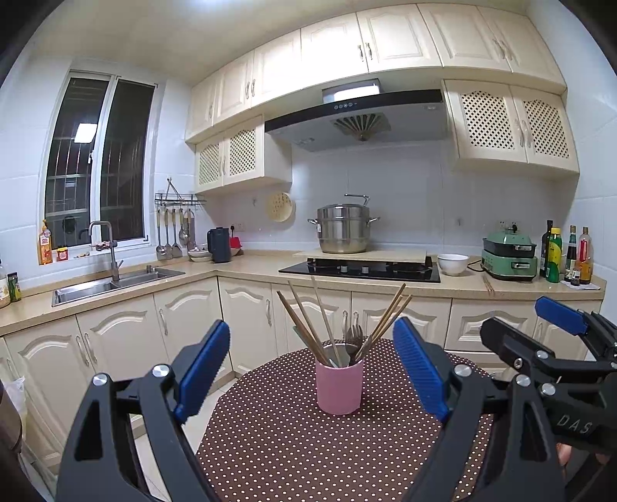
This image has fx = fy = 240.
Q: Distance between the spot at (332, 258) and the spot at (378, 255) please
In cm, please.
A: around 22.0 centimeters
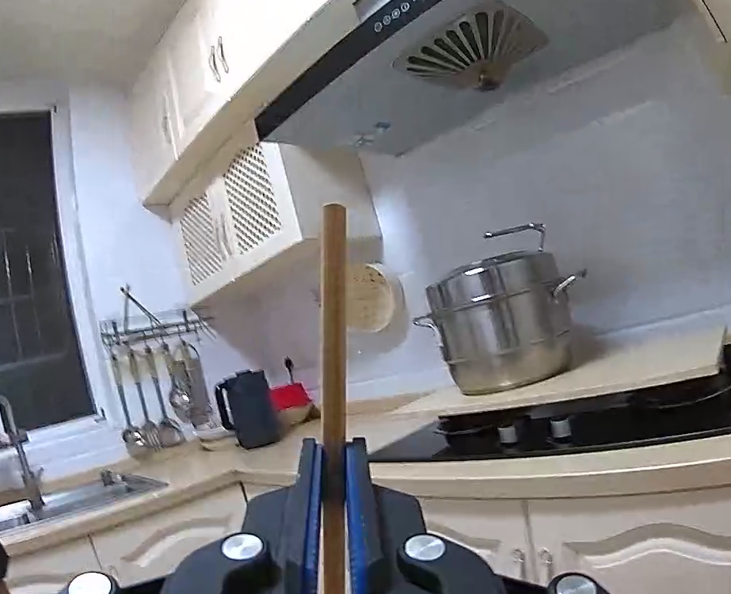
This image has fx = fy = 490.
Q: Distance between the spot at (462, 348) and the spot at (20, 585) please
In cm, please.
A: around 108.7 centimeters
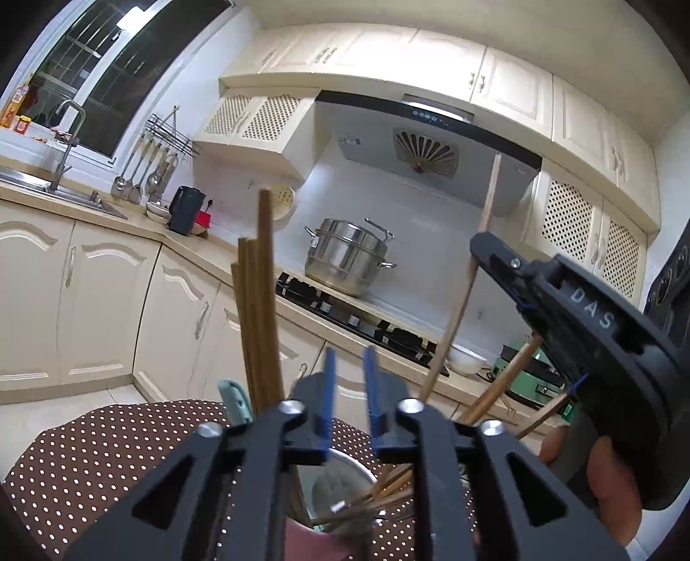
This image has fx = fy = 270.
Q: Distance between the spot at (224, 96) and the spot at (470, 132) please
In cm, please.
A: around 150.9 centimeters
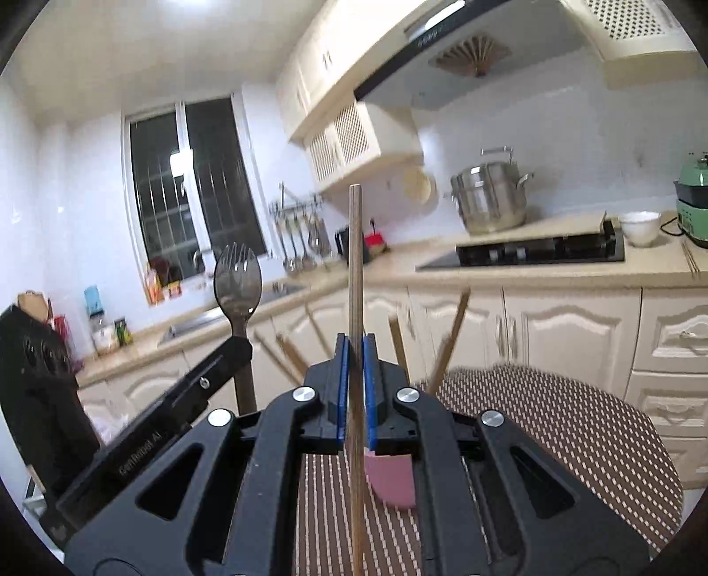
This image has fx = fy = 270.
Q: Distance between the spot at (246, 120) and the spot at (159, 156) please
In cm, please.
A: around 67.2 centimeters
